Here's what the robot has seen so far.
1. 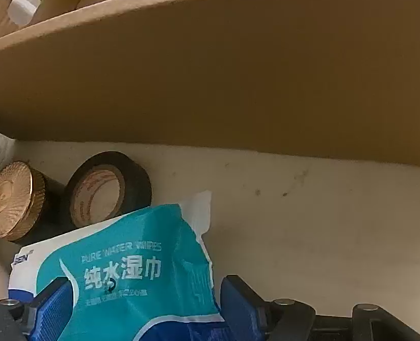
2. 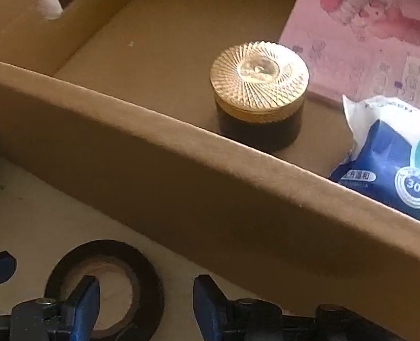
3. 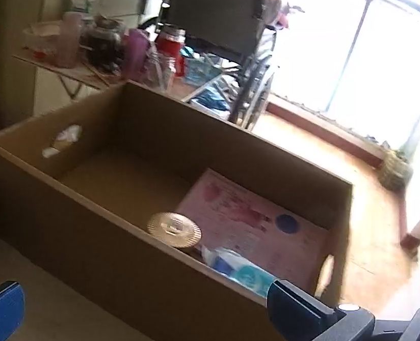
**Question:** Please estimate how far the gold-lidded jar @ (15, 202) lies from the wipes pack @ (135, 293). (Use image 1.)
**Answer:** 14.3 cm

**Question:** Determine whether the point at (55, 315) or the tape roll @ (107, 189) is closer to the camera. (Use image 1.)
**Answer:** the point at (55, 315)

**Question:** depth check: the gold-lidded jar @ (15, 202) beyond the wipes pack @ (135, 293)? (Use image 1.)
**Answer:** yes

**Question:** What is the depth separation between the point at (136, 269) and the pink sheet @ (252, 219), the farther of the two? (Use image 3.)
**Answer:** 19.3 cm

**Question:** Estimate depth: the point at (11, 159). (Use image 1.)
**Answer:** 31.1 cm

